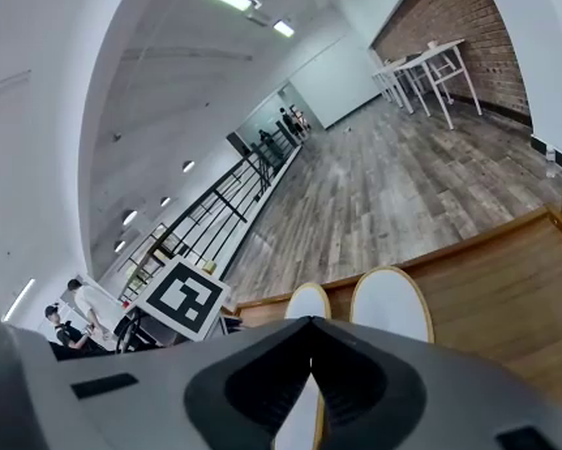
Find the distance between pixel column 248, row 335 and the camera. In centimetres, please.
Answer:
That's 8.8 cm.
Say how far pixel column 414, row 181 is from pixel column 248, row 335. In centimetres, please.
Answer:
Just about 168.3 cm.
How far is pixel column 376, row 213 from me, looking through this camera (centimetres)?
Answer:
142.4 cm.
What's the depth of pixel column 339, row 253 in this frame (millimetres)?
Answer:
Approximately 1410 mm.
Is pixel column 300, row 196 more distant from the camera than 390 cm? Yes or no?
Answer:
No
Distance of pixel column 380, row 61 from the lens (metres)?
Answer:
I'd estimate 3.688 m.
